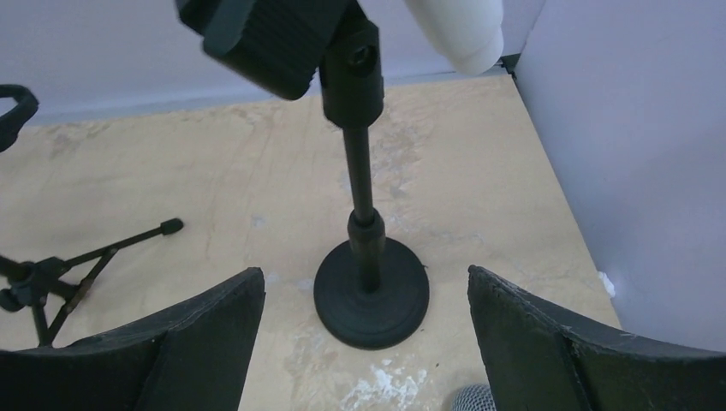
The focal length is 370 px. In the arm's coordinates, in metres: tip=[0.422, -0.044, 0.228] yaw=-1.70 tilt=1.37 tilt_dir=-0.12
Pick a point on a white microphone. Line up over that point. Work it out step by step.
White microphone: at (460, 23)
Going straight down, the gripper lands at: (377, 366)
Error right in the image ≈ 0.037 m
Error up in the image ≈ 0.071 m
Image right, in the arm's axes = (cos(yaw), sin(yaw)) = (cos(-1.70), sin(-1.70)) = (-0.129, -0.992)
Image up, in the arm's axes = (-sin(yaw), cos(yaw)) = (0.992, -0.129)
Move = error right · image right + error up · image up = 0.037 · (-0.129, -0.992) + 0.071 · (0.992, -0.129) = (0.066, -0.046) m
New position = tip + move = (0.422, -0.044) + (0.066, -0.046) = (0.488, -0.090) m
Length of the move = √(0.066² + (-0.046)²) = 0.080 m
Lined up before moving (within 0.02 m)? 0.080 ≥ 0.02, so no
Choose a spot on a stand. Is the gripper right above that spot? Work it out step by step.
Stand: at (33, 277)
Going straight down, the gripper lands at: (377, 366)
Error right in the image ≈ -0.280 m
Error up in the image ≈ 0.057 m
Image right, in the arm's axes = (cos(yaw), sin(yaw)) = (cos(-1.70), sin(-1.70)) = (-0.129, -0.992)
Image up, in the arm's axes = (-sin(yaw), cos(yaw)) = (0.992, -0.129)
Move = error right · image right + error up · image up = -0.280 · (-0.129, -0.992) + 0.057 · (0.992, -0.129) = (0.093, 0.270) m
New position = tip + move = (0.422, -0.044) + (0.093, 0.270) = (0.515, 0.226) m
Length of the move = √(0.093² + 0.270²) = 0.286 m
Lined up (within 0.02 m)? 0.286 ≥ 0.02, so no
